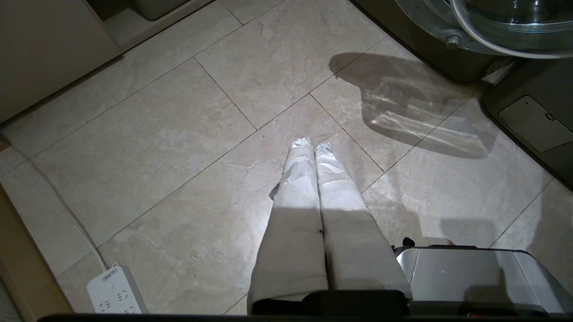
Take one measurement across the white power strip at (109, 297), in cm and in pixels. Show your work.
Actual span ≈ 10.7 cm
Opposite edges: (93, 304), (136, 286)
Span in the image = √((136 − 93)² + (304 − 286)²) = 47 px
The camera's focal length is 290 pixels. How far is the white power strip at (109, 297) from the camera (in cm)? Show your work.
Distance = focal length × actual span ÷ span in the image = 290 × 10.7 ÷ 47 = 66.0 cm
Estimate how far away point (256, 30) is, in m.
0.98
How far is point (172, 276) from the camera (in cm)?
73.5
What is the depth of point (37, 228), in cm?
77.2
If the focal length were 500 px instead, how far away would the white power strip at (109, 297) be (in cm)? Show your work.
Distance = focal length × actual span ÷ span in the image = 500 × 10.7 ÷ 47 = 113.8 cm
